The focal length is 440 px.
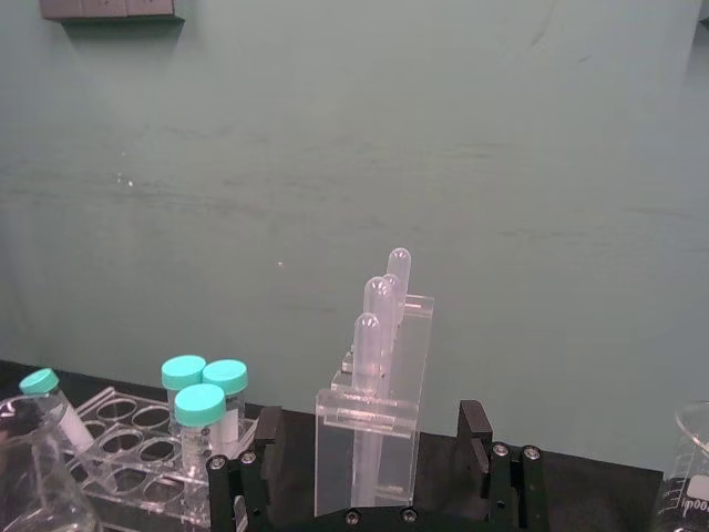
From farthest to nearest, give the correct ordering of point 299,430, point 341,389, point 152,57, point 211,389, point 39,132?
point 39,132
point 152,57
point 299,430
point 211,389
point 341,389

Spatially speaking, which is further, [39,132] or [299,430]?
[39,132]

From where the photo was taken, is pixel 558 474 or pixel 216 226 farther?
pixel 216 226

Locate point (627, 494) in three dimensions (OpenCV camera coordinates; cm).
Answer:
(24.5, 20.3, 38.5)

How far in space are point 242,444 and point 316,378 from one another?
57.7 cm

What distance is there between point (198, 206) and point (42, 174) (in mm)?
365

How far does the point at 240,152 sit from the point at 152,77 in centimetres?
21.7

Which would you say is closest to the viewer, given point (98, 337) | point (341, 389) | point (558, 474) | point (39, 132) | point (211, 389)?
point (341, 389)

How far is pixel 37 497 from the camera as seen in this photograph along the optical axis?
0.232 m

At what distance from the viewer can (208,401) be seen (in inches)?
11.83

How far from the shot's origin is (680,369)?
0.738 meters

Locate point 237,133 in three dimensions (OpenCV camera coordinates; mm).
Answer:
(-210, -244, 794)

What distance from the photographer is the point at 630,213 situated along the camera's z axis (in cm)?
68.1

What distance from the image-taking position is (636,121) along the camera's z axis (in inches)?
25.51

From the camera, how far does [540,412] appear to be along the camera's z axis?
830mm

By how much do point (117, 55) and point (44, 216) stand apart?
390 millimetres

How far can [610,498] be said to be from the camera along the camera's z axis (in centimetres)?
38.0

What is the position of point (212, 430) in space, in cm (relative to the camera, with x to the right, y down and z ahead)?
(-9.8, 11.3, 30.1)

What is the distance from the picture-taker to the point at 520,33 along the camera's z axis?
65.1 centimetres

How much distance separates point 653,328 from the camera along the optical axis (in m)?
0.727

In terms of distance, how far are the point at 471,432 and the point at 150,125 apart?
2.859ft

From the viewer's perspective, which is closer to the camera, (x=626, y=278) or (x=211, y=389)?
(x=211, y=389)

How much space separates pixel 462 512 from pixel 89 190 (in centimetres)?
90.9
